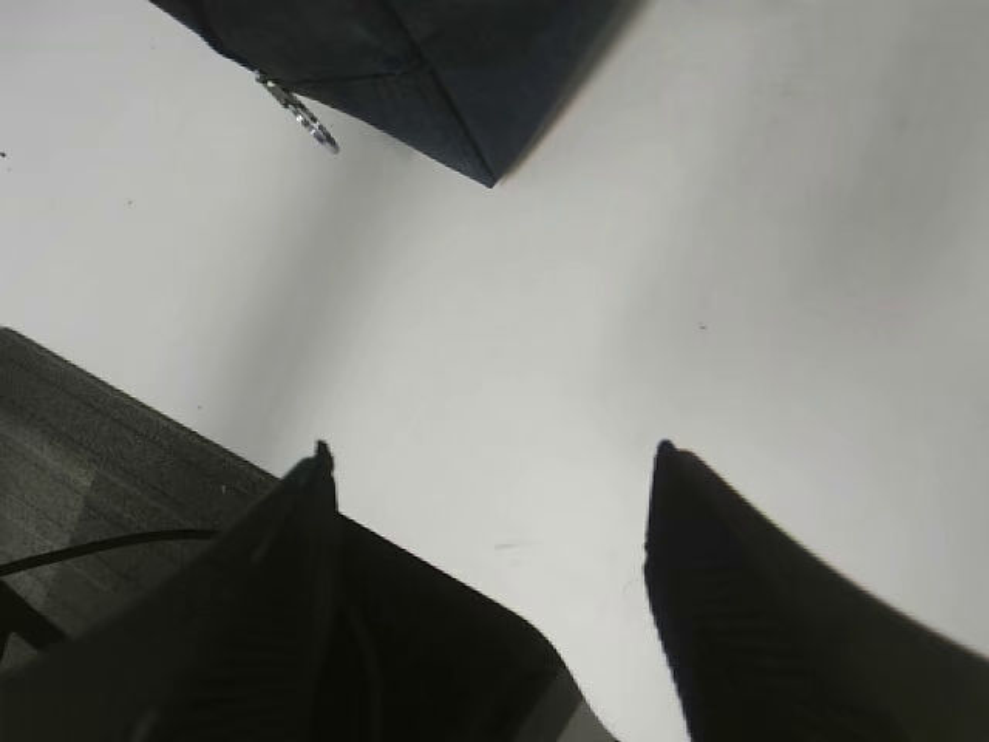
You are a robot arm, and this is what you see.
Q1. What movement along the gripper's own three axes takes its tips to the bag near (461, 78)? Give it in inches.
A1. Left: 0.3 inches, up: 1.9 inches, forward: 6.9 inches.

